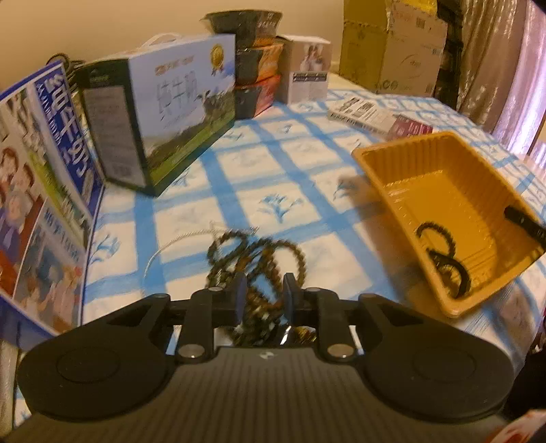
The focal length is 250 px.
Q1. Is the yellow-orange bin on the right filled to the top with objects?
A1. No

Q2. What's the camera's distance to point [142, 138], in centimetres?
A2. About 27.9 centimeters from the camera.

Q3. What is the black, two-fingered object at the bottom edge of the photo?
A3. A robot gripper

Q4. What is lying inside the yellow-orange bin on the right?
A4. A black coiled cable

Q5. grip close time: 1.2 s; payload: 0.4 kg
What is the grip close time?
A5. The grip close time is 1.2 s.

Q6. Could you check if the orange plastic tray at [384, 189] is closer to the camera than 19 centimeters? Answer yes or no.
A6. no

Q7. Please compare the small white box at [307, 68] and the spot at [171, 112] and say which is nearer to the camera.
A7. The spot at [171, 112], I think.

